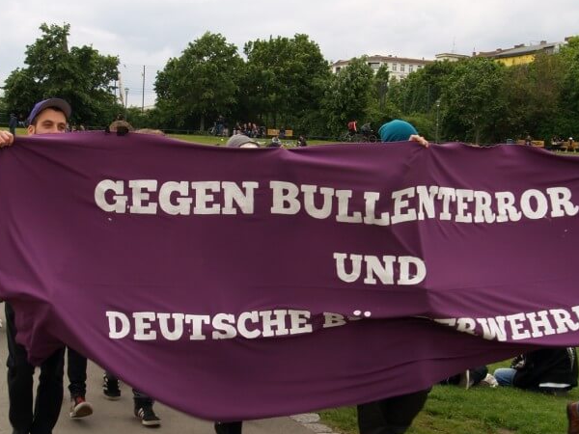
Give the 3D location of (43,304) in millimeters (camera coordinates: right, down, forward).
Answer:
(-1492, 530, 5530)

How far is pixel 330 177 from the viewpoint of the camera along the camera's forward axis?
633cm

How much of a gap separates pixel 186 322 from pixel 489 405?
4.08 m

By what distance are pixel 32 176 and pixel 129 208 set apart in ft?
2.22

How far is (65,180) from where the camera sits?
237 inches

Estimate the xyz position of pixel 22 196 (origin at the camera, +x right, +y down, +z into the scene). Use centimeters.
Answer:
(-174, -14, 596)

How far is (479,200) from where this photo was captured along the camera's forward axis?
682 centimetres

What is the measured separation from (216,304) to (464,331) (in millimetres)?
1709

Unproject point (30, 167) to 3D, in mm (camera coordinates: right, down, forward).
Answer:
(-1705, -328, 6024)

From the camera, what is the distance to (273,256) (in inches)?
243

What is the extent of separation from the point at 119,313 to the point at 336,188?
1.72 m

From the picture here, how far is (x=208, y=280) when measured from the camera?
5.98 meters

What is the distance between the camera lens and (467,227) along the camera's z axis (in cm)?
671

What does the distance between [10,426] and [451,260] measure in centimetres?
363

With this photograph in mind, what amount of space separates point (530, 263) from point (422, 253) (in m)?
1.00

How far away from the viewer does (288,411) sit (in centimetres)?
583

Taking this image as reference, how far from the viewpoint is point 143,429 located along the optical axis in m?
7.33

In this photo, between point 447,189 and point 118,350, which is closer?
point 118,350

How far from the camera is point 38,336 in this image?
5.54m
